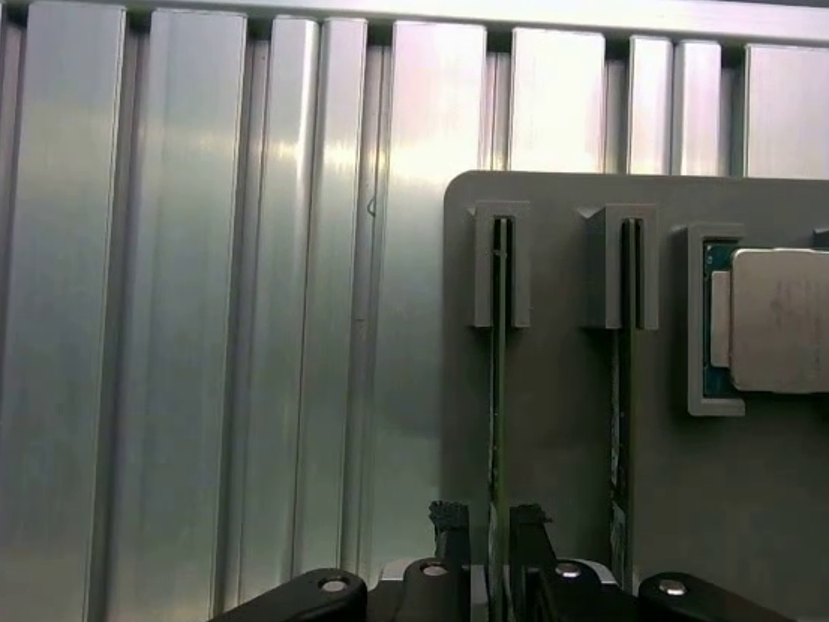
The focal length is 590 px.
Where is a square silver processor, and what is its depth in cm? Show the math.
Pixel: (793, 336)
Edges: (794, 249), (794, 393)
Span in pixels = 393 - 249 = 144 px
Real span ≈ 4.3 cm
Depth = focal length * real span / span in pixels = 590 * 4.3 / 144 = 17.6 cm
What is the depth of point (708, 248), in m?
0.179
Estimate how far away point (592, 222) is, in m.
0.178
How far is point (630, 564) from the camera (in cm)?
17.7
